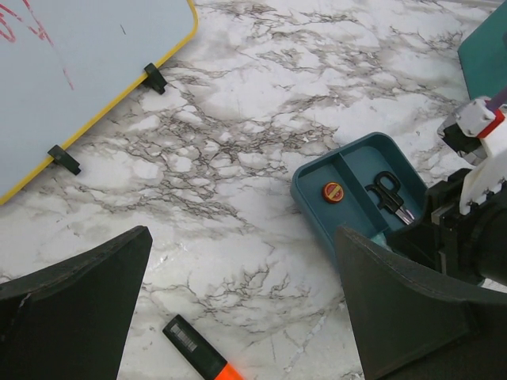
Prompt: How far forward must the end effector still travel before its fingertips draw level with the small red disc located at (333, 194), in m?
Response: 0.161 meters.

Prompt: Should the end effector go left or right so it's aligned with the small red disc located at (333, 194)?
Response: Right.

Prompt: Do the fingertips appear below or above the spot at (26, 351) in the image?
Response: Above.

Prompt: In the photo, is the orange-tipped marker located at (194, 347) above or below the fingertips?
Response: Below.

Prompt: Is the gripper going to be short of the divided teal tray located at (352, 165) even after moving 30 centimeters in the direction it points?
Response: No.

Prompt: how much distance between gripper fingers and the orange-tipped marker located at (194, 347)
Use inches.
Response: 9.0 inches.

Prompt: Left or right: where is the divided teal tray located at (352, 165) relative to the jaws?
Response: Right.

